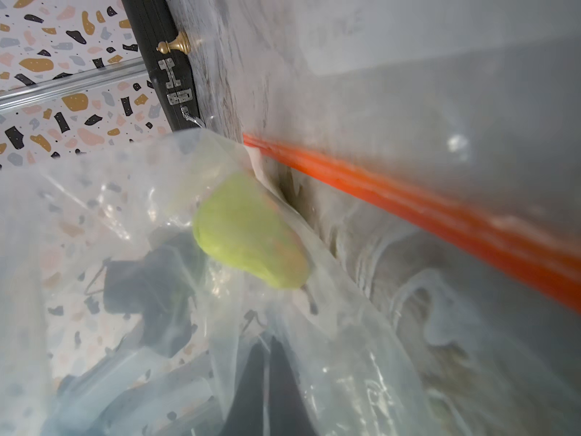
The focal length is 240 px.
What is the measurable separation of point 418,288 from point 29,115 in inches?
39.50

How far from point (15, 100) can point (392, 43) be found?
3.257ft

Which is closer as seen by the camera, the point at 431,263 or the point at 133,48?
the point at 431,263

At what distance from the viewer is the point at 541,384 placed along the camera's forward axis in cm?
6.0

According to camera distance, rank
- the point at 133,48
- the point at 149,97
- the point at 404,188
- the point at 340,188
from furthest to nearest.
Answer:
the point at 149,97, the point at 133,48, the point at 340,188, the point at 404,188

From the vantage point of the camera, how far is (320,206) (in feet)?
0.425

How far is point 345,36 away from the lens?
2.89 inches

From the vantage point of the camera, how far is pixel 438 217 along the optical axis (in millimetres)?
67

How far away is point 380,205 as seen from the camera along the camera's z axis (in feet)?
0.282

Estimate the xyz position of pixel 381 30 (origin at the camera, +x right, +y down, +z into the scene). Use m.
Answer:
(0.022, -0.043, 0.062)

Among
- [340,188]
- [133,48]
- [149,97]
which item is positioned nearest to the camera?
[340,188]

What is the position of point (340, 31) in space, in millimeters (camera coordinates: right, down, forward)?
(14, -52, 74)

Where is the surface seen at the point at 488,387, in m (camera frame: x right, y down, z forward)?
(0.054, 0.044, 0.074)

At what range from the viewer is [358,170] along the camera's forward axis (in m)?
0.090

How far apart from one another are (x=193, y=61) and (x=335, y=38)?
342 millimetres

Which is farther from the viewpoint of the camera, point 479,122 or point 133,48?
point 133,48

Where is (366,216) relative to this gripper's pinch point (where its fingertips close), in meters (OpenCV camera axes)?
(0.037, -0.051, 0.001)

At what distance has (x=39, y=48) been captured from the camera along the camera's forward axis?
1.721 ft

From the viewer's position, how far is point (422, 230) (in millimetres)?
74

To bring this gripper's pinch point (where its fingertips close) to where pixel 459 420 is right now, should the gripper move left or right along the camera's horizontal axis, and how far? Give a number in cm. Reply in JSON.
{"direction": "right", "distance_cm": 6.6}

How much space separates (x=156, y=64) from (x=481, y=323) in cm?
44.9

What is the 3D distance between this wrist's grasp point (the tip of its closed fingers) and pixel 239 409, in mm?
33

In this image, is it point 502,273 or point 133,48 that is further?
point 133,48

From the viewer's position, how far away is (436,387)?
9.4 centimetres

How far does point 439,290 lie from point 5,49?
891 millimetres

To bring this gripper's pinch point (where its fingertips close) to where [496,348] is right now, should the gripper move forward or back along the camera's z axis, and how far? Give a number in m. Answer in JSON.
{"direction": "back", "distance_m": 0.028}
